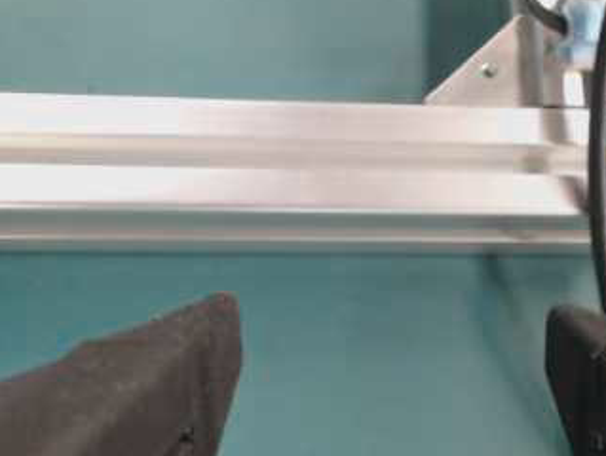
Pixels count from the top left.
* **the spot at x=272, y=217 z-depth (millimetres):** 294
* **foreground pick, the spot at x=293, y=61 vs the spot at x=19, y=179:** spot at x=19, y=179
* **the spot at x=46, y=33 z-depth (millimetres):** 333
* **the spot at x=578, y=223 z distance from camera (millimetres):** 307
